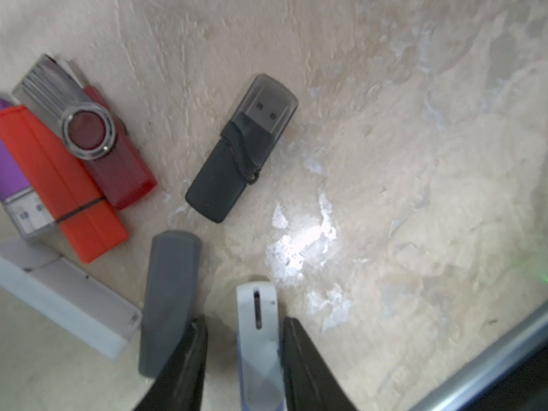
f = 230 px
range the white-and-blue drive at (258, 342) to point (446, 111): 11.1 centimeters
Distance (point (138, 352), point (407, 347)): 10.9 centimeters
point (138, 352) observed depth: 8.3 centimeters
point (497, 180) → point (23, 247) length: 18.2 centimeters
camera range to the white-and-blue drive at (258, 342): 8.6 centimeters
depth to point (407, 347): 10.5 centimeters
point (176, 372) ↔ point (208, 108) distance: 7.9 centimeters
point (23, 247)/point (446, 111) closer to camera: point (23, 247)
